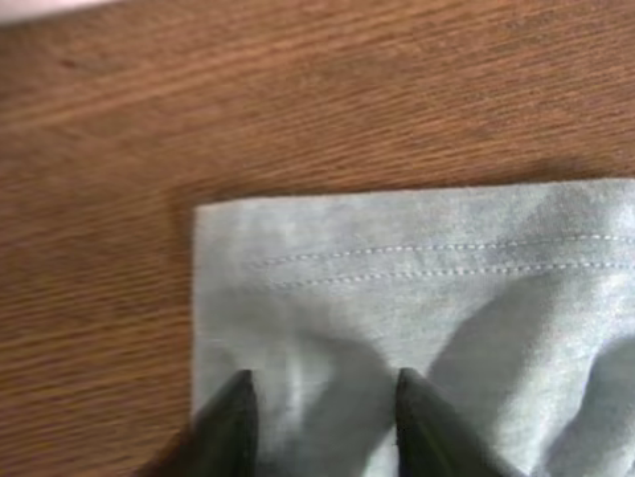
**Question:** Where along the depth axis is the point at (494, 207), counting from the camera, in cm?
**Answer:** 10.3

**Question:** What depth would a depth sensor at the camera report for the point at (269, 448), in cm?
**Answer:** 9.9

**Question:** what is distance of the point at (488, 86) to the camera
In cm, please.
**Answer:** 11.5

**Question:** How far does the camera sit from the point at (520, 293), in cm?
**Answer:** 9.9

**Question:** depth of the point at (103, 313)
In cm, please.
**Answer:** 11.0

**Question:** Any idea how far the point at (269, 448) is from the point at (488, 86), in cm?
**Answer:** 10.8

